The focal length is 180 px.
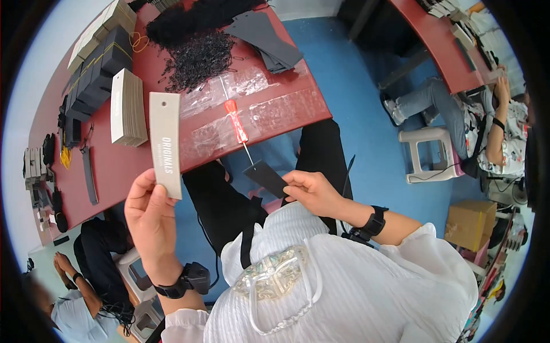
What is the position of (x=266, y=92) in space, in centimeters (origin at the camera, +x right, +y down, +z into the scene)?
(-0.5, -10.9, 23.5)

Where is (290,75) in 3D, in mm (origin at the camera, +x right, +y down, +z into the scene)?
(30, -139, 233)

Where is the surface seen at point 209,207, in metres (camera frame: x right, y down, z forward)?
(-0.169, 0.108, 0.467)

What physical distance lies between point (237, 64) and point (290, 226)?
0.319 m

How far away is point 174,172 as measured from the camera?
17.0 cm

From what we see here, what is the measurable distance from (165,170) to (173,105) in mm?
75

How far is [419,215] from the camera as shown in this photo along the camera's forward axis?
0.885 m

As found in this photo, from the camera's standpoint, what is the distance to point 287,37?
22.4 cm

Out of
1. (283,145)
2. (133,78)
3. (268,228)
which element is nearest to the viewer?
(133,78)

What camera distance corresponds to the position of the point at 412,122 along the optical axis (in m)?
0.893

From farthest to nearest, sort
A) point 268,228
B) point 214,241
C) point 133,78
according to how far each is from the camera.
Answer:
point 214,241
point 268,228
point 133,78

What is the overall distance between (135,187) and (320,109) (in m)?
0.265

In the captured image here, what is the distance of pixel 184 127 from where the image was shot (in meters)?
0.236

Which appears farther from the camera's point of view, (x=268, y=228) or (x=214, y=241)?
(x=214, y=241)

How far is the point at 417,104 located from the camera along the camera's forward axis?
2.187 feet

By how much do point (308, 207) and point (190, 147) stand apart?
0.675 ft

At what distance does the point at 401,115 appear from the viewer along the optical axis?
0.836m

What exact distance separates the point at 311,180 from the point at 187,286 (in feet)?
0.875

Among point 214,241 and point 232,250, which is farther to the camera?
point 214,241

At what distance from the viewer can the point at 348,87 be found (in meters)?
0.941

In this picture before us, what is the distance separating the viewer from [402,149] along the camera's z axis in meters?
0.970

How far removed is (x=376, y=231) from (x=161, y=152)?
0.340 metres

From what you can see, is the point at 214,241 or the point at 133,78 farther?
the point at 214,241
